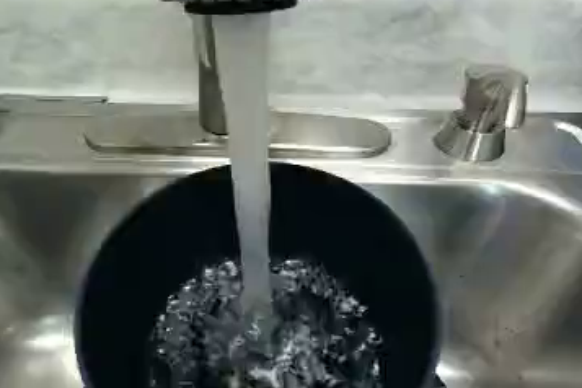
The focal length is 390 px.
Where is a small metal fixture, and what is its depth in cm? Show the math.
Pixel: (493, 110)
Edges: (463, 103), (516, 128)
Size in the image = √((516 - 463)² + (128 - 103)²) = 59 px
Real size ≈ 4.2 cm
Depth = focal length × real size / size in the image = 390 × 4.2 / 59 = 27.8 cm
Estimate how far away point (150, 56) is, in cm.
37.1
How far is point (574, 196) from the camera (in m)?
0.280
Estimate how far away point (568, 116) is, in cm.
34.7
